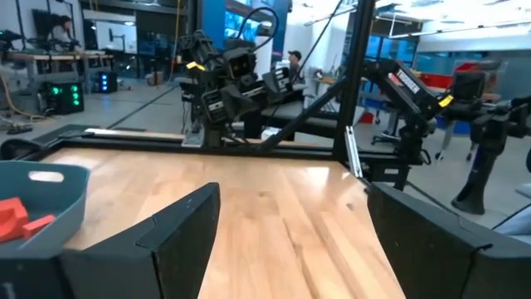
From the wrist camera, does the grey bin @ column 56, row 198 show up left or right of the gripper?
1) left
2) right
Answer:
1) left
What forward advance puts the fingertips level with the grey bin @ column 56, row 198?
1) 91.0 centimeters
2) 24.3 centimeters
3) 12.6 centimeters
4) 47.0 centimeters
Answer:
2) 24.3 centimeters
